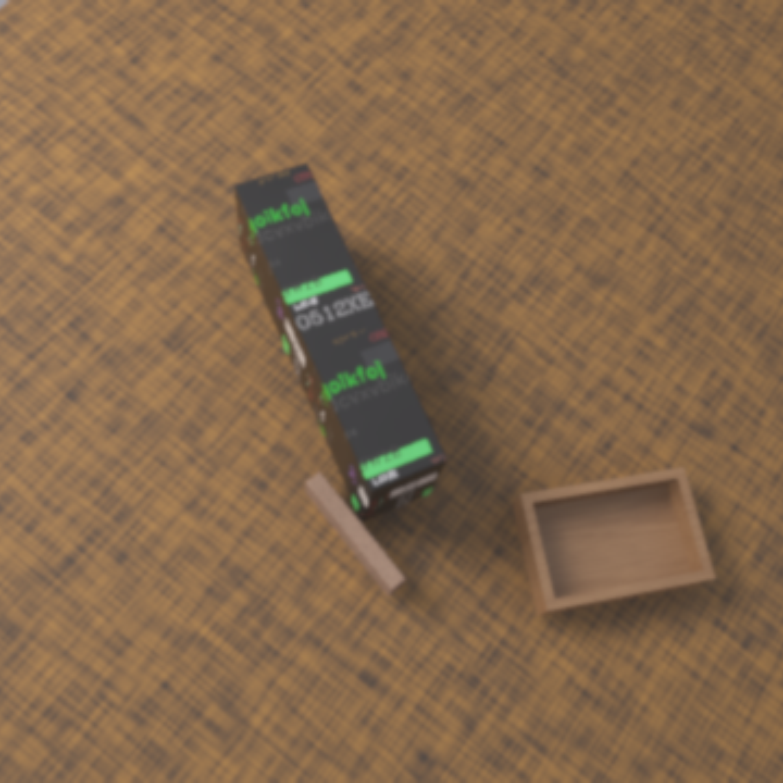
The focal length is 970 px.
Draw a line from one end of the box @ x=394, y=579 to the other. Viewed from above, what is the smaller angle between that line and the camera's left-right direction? 51°.
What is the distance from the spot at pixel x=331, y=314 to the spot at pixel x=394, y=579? 19.4 centimeters.
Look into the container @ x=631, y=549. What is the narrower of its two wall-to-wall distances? 7.3 centimeters.
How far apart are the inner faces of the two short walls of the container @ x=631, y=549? 11.9 centimeters.
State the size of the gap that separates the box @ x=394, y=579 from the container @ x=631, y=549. 9.7 centimeters.
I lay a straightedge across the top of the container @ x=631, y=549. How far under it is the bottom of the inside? 2.4 centimeters.
